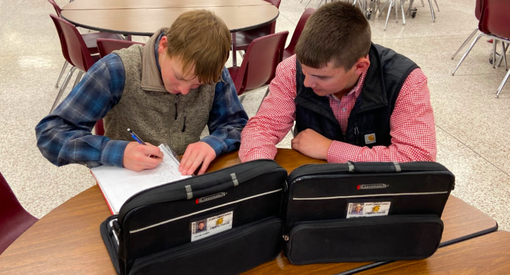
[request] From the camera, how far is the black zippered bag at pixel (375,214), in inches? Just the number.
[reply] 50.0
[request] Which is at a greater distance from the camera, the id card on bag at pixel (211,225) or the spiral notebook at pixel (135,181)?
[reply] spiral notebook
